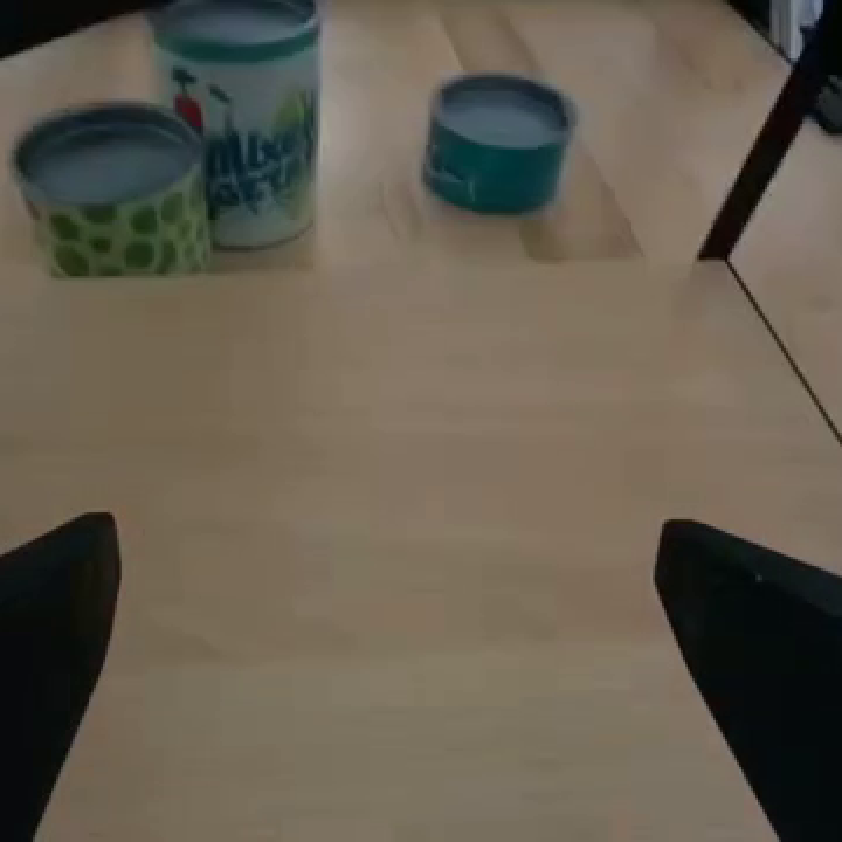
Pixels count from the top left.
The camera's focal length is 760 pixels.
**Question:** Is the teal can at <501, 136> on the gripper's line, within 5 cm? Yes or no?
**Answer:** no

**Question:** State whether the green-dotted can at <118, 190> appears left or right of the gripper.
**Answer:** left

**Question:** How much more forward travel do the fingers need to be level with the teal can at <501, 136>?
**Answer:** about 24.9 cm

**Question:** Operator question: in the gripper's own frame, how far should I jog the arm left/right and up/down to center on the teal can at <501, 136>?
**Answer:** 5.9 cm right / 6.3 cm up

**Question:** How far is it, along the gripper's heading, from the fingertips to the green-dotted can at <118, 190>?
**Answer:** about 17.6 cm

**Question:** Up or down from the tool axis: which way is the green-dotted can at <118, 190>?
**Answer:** up

